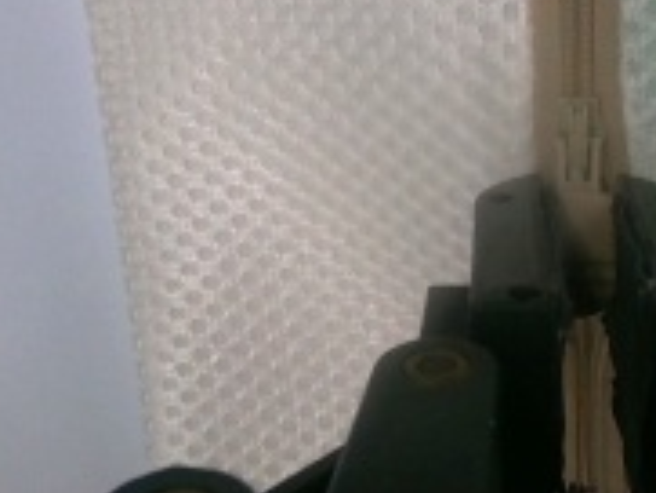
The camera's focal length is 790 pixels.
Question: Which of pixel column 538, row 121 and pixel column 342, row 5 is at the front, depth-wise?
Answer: Pixel column 538, row 121.

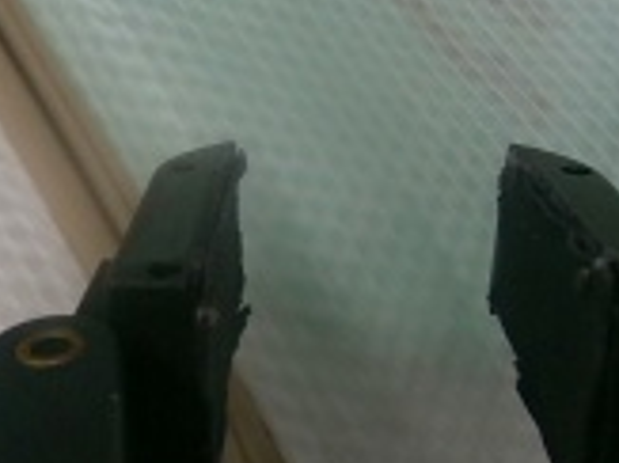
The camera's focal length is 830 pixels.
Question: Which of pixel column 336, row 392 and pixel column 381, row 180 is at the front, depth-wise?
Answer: Pixel column 336, row 392.

